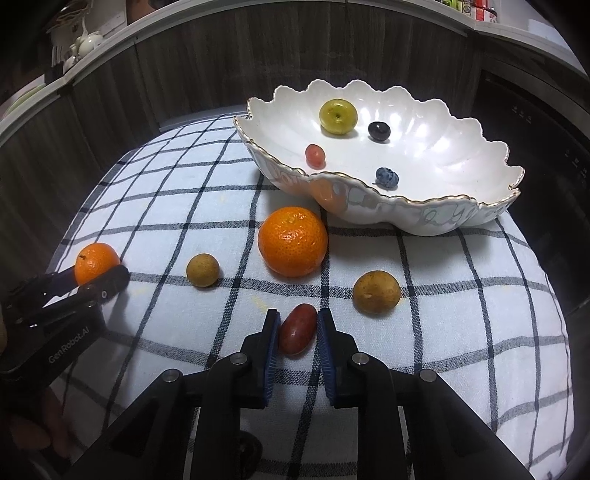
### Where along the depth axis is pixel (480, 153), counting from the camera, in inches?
~7.0 in

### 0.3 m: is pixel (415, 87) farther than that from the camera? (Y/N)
Y

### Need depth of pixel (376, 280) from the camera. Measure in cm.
~12.0 cm

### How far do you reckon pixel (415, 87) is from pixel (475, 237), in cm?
~57.1 cm

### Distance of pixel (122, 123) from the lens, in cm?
~51.4 cm

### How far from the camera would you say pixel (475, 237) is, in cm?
~15.7 cm

